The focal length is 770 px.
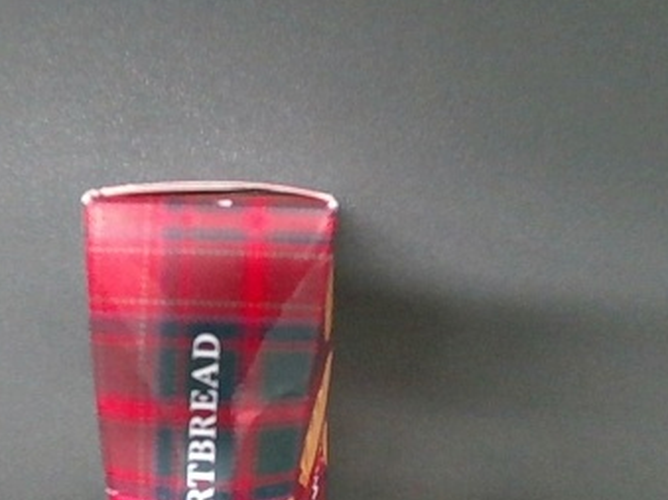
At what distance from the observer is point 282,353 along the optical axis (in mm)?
117

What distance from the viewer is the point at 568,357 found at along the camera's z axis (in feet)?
0.750

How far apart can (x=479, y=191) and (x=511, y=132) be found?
18 mm

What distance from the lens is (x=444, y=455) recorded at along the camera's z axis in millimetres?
227

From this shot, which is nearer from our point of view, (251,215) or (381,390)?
(251,215)

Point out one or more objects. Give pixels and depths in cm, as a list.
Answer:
- box (207,422): 11.2 cm

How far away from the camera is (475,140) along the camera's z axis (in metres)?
0.225

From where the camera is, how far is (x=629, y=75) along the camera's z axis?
0.227 metres

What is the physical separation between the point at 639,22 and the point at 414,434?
5.13 inches

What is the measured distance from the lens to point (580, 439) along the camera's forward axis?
0.230m

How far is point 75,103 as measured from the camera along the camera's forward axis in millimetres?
216

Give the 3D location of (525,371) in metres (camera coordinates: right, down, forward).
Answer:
(0.055, 0.036, 0.228)

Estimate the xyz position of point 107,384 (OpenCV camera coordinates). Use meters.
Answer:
(-0.035, 0.021, 0.114)

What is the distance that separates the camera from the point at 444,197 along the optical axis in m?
0.225

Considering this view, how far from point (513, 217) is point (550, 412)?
0.192 feet

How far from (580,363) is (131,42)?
0.158m

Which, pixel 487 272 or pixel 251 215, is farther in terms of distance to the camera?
pixel 487 272
